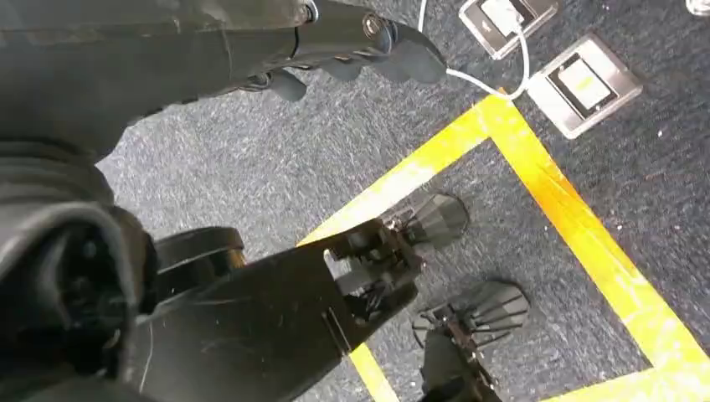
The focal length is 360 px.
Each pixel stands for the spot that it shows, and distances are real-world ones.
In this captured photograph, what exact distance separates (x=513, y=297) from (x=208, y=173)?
2.950 ft

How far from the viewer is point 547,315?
2.240 ft

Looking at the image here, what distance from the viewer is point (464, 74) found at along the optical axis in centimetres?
68.6

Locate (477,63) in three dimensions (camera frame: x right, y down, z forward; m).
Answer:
(0.214, -0.269, 0.671)

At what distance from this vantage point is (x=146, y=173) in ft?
4.07

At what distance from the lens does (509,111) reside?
2.159ft

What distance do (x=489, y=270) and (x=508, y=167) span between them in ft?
0.68

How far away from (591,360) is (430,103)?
0.57 m

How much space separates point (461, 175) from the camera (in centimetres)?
71.8

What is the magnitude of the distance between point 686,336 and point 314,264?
66.2 centimetres

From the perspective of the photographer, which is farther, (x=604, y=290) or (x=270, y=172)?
(x=270, y=172)

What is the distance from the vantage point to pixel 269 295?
261 mm

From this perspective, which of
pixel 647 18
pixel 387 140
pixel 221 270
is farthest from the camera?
pixel 387 140

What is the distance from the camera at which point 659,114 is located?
557mm

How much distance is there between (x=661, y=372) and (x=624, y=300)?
134 millimetres

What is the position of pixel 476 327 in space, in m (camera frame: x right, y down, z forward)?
(0.235, 0.251, 0.743)

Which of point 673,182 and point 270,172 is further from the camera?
point 270,172

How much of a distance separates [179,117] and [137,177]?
320 millimetres

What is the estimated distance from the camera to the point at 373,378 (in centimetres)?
92.6

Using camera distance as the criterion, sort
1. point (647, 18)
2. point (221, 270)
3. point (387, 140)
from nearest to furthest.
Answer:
point (221, 270), point (647, 18), point (387, 140)

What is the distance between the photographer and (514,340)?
0.73m

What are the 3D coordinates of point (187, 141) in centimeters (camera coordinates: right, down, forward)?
(-54.9, -20.4, 111.8)

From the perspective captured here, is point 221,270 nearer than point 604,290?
Yes
